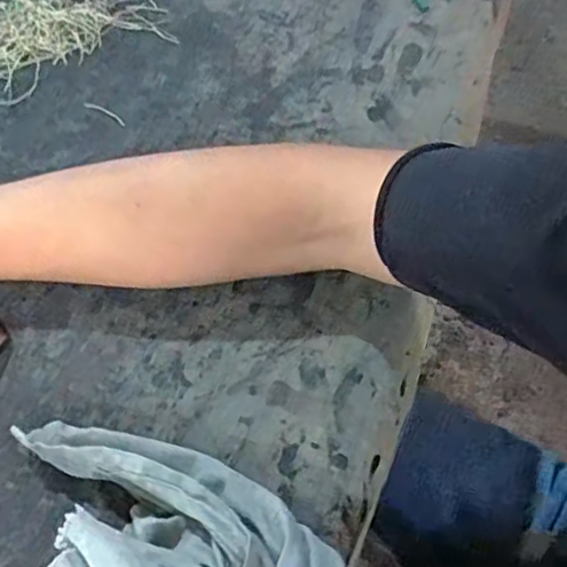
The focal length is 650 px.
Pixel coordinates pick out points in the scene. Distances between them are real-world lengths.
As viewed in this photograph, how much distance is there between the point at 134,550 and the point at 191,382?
0.331ft

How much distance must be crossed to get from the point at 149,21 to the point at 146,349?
0.26 meters

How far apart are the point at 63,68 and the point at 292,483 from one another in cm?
31.8

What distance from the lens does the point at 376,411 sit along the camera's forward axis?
32.9 centimetres

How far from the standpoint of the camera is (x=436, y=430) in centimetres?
57.7

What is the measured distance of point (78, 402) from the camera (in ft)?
1.04

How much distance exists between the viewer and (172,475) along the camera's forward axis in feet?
0.89

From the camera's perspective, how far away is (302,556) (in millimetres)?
248

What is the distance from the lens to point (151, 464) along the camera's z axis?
0.27 metres

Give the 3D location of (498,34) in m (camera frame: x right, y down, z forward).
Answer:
(0.163, -0.188, 0.498)

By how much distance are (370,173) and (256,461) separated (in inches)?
5.69

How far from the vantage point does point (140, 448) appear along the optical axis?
29.5cm

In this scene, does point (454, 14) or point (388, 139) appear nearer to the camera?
point (388, 139)

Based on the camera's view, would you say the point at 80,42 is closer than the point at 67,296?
No

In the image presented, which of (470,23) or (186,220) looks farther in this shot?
(470,23)

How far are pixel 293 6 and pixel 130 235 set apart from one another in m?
0.26

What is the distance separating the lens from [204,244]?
31.3 centimetres

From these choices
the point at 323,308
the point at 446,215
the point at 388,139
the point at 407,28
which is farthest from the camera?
the point at 407,28

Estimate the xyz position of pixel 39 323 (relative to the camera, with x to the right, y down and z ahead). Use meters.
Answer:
(-0.128, 0.021, 0.340)

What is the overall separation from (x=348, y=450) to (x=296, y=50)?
0.948ft

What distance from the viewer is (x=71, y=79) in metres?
0.44

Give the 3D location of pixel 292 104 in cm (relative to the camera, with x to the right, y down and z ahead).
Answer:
(0.6, -11.8, 43.3)

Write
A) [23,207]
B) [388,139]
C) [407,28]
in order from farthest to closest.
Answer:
[407,28] > [388,139] > [23,207]
